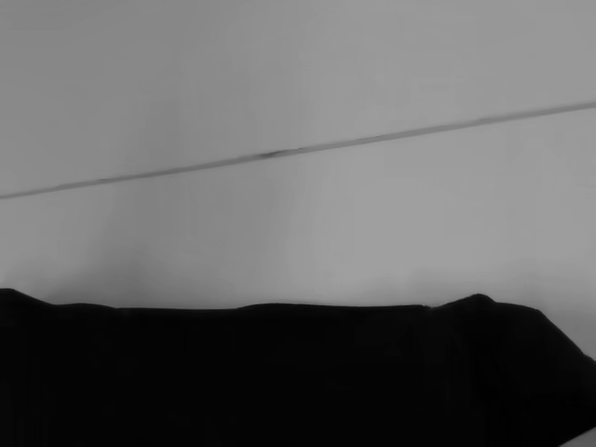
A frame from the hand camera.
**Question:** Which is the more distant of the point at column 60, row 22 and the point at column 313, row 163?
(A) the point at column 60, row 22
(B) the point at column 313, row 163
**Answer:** A

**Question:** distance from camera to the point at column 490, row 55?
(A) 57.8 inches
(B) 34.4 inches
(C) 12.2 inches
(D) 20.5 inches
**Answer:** C

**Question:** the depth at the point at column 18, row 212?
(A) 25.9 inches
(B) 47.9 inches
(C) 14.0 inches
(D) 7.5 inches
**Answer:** C

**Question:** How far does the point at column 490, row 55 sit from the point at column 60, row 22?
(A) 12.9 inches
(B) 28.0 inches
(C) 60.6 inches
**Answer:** A

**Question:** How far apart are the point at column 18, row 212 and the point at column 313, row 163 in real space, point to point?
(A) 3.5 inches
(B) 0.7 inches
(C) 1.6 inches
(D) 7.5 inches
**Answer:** D

